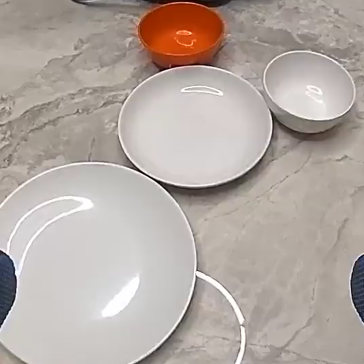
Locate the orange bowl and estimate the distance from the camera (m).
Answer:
(182, 33), 0.548 m

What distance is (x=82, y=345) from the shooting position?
0.36m

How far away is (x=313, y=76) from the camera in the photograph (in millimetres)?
494

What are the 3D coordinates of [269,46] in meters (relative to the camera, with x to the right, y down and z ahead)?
(0.123, -0.187, 0.555)

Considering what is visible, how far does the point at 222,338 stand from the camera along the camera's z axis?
14.16 inches

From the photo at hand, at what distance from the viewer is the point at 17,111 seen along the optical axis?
1.679ft

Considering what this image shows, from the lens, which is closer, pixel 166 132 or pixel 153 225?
pixel 153 225

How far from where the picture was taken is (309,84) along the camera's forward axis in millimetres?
501

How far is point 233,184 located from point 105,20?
0.34 metres

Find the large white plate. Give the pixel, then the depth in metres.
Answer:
[89,269], 0.400 metres

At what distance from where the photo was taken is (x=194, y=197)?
0.44 meters

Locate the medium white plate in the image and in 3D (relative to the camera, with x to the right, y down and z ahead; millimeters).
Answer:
[195, 124], at (16, -67, 487)

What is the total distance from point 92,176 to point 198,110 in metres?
0.15

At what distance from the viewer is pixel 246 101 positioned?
0.50 metres

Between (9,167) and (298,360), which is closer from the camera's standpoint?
(298,360)

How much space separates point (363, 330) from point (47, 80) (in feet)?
1.59

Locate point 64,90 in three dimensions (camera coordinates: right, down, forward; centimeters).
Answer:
(-15.3, -11.7, 52.5)

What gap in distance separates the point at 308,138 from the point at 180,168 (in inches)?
6.00

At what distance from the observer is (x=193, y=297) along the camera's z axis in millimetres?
382

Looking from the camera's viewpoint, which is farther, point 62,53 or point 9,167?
point 62,53
